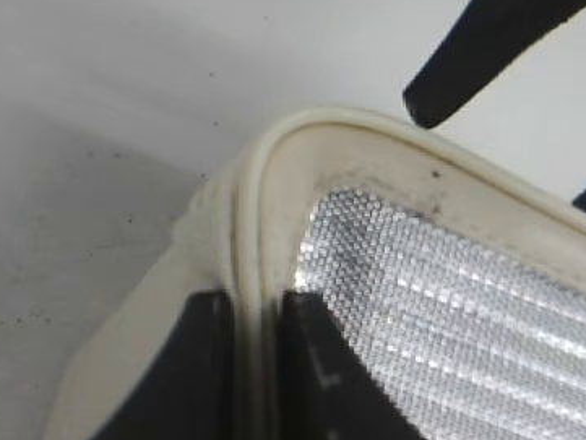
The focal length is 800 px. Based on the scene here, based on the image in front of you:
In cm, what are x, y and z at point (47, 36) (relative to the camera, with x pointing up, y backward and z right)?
(6.8, -28.8, -9.2)

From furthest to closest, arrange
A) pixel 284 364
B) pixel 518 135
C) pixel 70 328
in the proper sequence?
pixel 518 135 > pixel 70 328 > pixel 284 364

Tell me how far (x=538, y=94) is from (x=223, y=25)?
15.6 centimetres

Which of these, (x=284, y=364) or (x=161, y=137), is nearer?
(x=284, y=364)

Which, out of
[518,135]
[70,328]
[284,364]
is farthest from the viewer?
[518,135]

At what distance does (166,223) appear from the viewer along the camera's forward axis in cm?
28.5

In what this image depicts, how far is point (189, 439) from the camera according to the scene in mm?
81

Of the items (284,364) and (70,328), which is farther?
(70,328)

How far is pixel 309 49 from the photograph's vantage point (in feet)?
1.096

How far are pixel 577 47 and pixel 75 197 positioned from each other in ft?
0.859

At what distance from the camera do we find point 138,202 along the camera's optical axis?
11.12 inches

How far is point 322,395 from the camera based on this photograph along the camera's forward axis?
0.091m

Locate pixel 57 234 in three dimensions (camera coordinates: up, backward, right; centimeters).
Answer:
(-0.5, -26.7, -7.9)

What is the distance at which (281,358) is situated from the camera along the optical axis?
10.6 cm

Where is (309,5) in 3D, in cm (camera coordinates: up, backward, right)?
(9.3, -34.2, 0.7)

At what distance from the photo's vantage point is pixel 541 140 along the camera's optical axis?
370mm

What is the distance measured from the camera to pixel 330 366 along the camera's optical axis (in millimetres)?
97

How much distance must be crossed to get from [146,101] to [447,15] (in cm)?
15.6

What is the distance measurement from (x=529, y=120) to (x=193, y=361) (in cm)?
30.7

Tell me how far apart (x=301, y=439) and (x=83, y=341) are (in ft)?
0.601

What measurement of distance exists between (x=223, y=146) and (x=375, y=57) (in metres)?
0.087

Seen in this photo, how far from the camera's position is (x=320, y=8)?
34.4 cm
